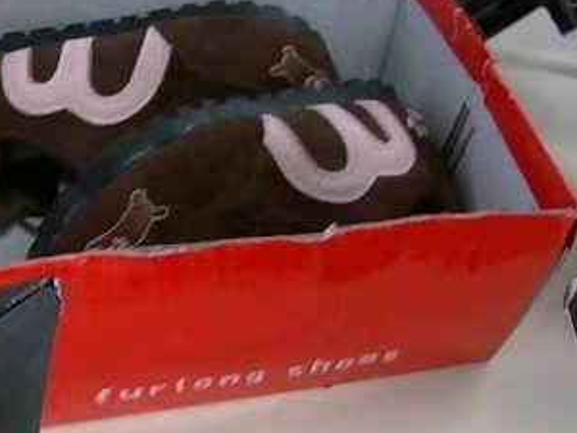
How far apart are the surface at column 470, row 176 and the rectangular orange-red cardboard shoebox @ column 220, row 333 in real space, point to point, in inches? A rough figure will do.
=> 4in or so.
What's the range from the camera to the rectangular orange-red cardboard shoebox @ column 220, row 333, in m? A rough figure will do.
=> About 0.21m from the camera.
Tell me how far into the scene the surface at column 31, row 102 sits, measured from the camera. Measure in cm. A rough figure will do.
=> I'd say 25cm.
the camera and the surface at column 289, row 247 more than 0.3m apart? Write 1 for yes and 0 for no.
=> 0
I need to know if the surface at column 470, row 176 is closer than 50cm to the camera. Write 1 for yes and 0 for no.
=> 1
